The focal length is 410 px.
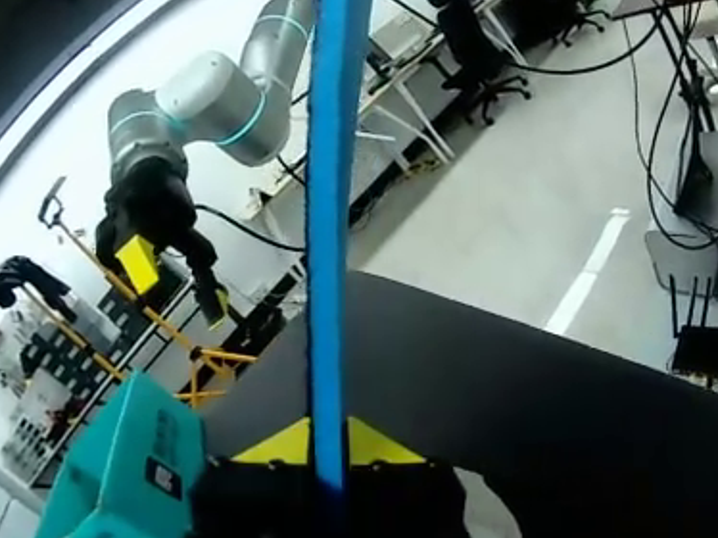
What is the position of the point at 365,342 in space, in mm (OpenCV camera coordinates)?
(9, 94, 514)

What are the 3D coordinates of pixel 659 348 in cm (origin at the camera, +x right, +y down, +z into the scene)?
(83.2, 21.0, 87.0)

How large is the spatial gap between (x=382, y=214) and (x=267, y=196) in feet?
3.296

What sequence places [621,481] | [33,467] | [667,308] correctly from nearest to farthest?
[621,481], [667,308], [33,467]

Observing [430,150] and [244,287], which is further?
[430,150]

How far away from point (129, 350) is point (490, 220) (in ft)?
8.020

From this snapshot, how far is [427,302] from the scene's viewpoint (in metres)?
0.484

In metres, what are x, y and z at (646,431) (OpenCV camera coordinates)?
(0.187, 0.101, 0.195)

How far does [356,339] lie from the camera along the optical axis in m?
0.537

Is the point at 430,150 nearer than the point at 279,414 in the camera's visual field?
No

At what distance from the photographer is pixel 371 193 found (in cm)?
347.1

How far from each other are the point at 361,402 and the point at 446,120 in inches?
136.97

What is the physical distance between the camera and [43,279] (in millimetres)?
1996

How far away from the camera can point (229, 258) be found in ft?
9.964

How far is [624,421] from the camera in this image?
0.213 metres

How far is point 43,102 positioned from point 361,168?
2650mm

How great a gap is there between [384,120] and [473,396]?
3.315 metres

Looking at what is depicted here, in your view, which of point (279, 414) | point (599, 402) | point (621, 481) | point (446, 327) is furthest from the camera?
point (279, 414)

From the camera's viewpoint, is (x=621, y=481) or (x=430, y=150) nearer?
(x=621, y=481)

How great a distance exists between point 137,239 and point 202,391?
279.1 centimetres

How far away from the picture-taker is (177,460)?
0.490m

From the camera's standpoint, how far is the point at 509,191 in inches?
81.58

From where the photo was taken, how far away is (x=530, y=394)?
0.288m
